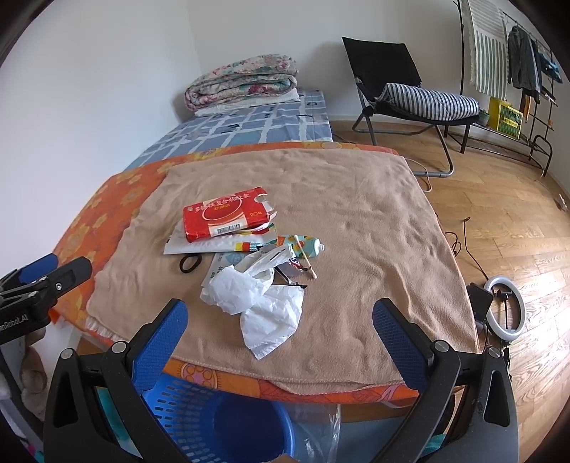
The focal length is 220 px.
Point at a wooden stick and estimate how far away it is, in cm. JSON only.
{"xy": [295, 237], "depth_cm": 32.7}
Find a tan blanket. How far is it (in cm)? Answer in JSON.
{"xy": [365, 204], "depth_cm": 38.2}
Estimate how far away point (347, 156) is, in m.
0.502
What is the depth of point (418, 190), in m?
0.407
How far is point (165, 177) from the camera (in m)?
0.569
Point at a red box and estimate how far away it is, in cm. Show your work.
Pixel: (242, 209)
Edge pixels: (183, 226), (268, 203)
Apparent size = sqrt((268 - 183)**2 + (226 - 203)**2) = 88 px
True size ~ 14.6 cm
Distance from the camera = focal length * true size / apparent size = 220 * 14.6 / 88 = 36.5 cm
